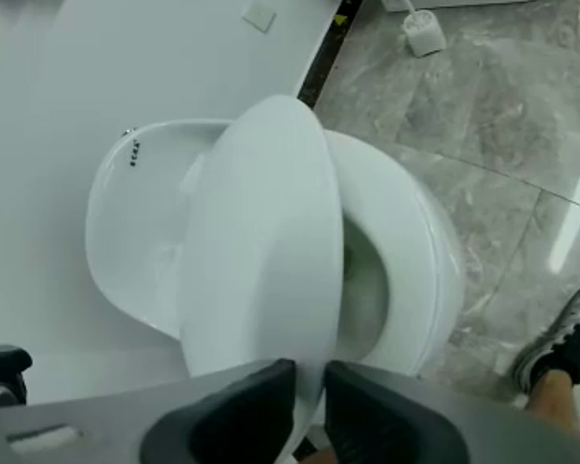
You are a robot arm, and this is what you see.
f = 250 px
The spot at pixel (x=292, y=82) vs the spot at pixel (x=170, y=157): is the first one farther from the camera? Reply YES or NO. YES
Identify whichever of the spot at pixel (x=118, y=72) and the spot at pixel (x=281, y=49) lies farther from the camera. the spot at pixel (x=281, y=49)
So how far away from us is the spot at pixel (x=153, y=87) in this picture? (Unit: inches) 23.1 inches
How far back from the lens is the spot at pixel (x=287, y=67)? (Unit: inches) 31.0 inches
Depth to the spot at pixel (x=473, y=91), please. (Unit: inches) 19.5 inches
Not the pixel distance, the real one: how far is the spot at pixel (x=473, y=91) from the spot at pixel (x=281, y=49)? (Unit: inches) 24.5 inches
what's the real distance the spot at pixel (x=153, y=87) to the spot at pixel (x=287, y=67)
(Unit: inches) 17.9 inches
